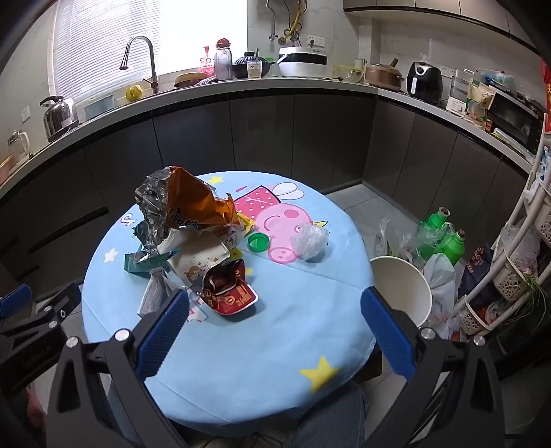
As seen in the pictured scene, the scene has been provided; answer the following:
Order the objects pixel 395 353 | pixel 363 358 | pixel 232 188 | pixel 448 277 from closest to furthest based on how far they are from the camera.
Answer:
pixel 395 353, pixel 363 358, pixel 232 188, pixel 448 277

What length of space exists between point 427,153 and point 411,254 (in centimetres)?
65.8

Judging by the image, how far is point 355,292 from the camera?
0.294 meters

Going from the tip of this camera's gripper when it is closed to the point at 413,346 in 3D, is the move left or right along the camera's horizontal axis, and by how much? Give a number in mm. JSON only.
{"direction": "right", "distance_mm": 50}

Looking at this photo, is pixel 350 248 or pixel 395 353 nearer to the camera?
pixel 395 353

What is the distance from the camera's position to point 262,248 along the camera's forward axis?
1.192 feet

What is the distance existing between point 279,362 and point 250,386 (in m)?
0.047

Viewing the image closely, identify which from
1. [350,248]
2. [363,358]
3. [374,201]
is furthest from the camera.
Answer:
[374,201]

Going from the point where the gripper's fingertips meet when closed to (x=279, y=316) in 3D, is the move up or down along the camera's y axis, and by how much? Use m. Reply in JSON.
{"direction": "down", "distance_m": 0.082}

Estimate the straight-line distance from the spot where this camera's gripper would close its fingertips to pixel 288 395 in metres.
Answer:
0.170

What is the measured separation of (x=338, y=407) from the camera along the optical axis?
0.259 m

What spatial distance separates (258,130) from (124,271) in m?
0.873

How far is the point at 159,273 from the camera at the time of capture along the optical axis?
279 millimetres

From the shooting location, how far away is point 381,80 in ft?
3.639

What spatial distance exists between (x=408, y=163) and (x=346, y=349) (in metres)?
1.356

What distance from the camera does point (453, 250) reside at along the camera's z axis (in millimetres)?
703

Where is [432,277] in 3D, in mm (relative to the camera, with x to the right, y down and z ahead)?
(690, 214, 738)

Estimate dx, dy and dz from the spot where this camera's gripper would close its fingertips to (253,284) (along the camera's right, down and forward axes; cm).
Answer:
(-3.6, 4.7, 18.3)

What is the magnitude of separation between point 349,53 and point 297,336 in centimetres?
217.0

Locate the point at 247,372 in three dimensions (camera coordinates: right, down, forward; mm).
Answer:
(-36, 173, 213)

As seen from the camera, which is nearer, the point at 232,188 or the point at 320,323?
the point at 320,323

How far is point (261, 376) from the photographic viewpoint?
8.20 inches

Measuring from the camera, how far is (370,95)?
1127mm

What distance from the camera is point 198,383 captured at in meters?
0.196

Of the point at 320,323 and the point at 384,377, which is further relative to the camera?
the point at 384,377

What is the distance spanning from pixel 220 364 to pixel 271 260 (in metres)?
0.184

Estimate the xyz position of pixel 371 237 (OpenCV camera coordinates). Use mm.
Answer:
(577, 50, 1195)
